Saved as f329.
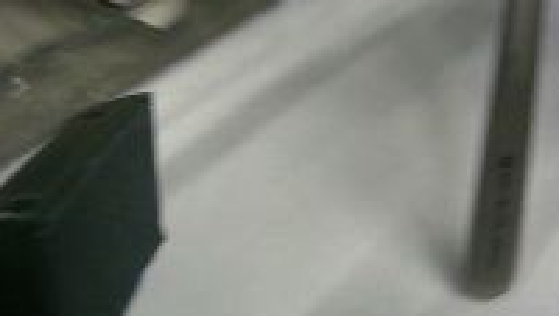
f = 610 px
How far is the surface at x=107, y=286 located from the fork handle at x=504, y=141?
~85 mm.
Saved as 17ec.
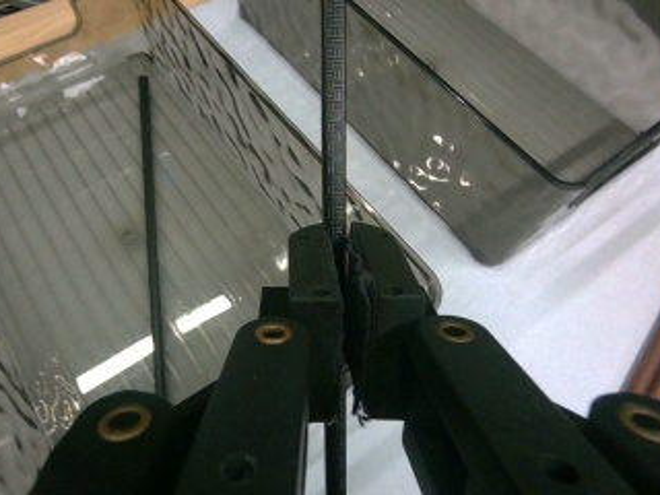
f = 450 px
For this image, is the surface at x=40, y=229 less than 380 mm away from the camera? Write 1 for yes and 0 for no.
1
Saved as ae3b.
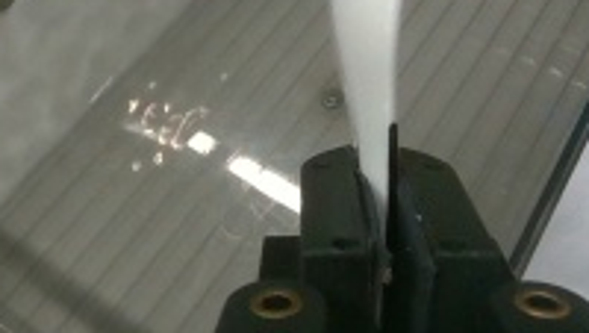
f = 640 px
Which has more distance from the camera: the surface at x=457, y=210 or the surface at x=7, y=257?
The surface at x=7, y=257.
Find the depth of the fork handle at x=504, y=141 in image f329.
~126 mm.
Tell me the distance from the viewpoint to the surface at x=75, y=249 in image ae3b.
~202 mm.
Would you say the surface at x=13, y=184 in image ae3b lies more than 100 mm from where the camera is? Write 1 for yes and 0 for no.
1
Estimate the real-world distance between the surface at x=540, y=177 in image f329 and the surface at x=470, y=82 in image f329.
~39 mm.
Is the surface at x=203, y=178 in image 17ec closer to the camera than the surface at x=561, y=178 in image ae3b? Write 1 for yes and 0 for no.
0
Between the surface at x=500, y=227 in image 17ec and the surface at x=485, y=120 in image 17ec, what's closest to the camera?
The surface at x=485, y=120 in image 17ec.
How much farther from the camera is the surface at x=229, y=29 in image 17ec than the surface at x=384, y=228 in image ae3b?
220 mm.
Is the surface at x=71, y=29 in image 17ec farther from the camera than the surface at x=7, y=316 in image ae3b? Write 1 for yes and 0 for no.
1
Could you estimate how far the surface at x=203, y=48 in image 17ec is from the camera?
~210 mm.
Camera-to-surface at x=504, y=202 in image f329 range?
~132 mm.
